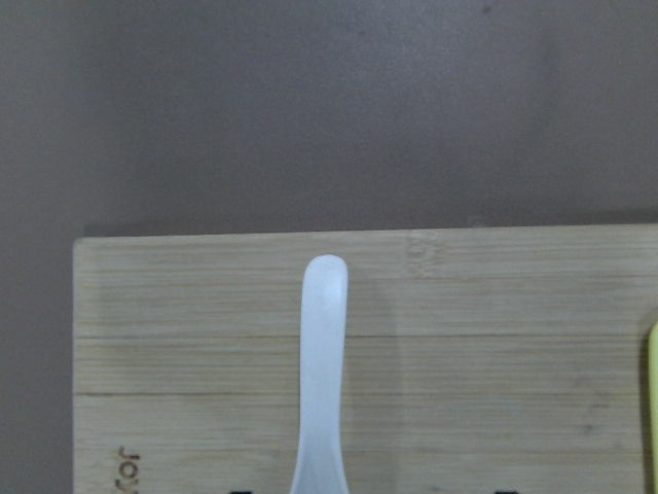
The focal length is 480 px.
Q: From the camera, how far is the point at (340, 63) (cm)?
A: approximately 20.8 cm
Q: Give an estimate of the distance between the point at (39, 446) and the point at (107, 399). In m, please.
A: approximately 0.050 m
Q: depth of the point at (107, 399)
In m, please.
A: approximately 0.192 m
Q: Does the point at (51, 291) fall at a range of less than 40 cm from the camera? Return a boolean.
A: true
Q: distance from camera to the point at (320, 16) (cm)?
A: approximately 20.9 cm
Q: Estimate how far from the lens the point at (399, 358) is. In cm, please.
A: approximately 18.6 cm
